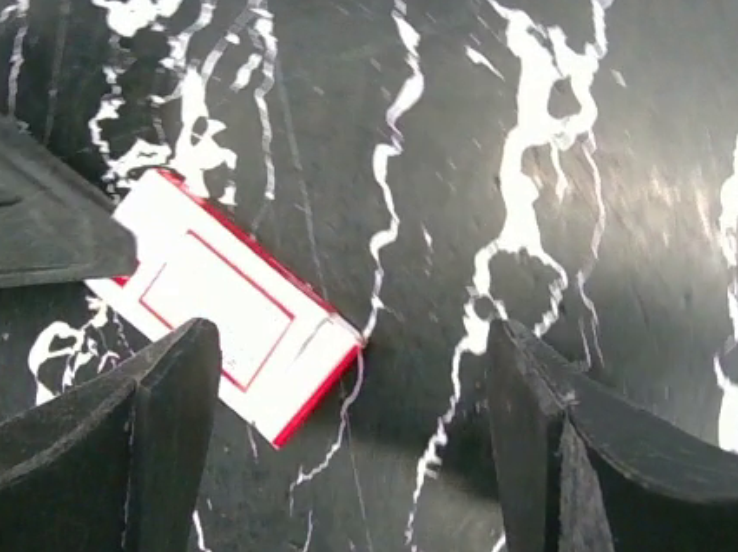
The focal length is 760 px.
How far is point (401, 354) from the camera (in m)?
0.205
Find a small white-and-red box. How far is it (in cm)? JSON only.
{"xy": [205, 275], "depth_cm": 21.1}
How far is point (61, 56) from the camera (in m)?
0.240
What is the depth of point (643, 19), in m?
0.191
